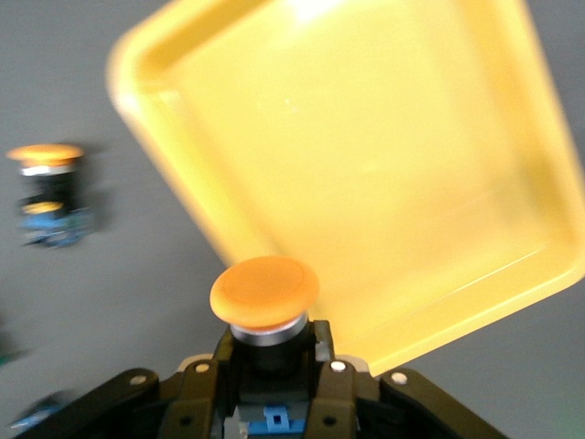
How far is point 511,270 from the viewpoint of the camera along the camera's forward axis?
0.314m

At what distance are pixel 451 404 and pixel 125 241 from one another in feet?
0.963

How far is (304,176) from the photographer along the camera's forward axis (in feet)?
0.962

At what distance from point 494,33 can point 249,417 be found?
28.5cm

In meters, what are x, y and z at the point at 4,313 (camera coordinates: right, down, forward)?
(-0.280, 0.089, 0.337)

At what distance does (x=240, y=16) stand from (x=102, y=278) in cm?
25.5

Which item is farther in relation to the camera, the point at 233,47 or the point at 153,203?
the point at 153,203

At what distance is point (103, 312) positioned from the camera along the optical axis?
33.7cm

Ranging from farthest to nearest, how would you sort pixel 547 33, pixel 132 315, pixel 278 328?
pixel 132 315 → pixel 547 33 → pixel 278 328

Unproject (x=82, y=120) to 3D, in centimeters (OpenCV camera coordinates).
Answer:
(-17.1, -8.1, 28.2)

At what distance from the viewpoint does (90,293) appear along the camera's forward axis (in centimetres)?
33.1

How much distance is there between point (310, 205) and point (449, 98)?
138 millimetres

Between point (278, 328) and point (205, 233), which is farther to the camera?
point (205, 233)

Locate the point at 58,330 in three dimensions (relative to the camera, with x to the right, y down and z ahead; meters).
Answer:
(-0.232, 0.108, 0.343)

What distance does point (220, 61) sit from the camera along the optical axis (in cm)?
26.6

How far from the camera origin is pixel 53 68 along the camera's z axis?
27.0 centimetres

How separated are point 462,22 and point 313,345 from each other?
258 millimetres

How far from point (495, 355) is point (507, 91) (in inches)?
9.89

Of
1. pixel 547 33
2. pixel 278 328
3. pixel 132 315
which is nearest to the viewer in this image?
pixel 278 328

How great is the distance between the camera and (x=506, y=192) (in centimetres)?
29.8

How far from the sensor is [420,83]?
27.1 cm

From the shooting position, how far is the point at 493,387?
0.363 metres

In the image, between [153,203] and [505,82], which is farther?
[153,203]
